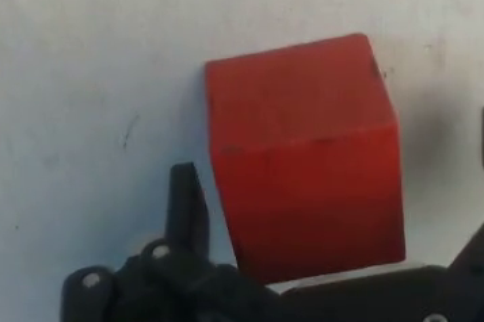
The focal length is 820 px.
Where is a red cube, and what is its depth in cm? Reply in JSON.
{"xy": [301, 118], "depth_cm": 21.7}
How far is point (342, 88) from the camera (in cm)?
22.4
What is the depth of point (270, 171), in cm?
21.5
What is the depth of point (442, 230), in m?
0.299
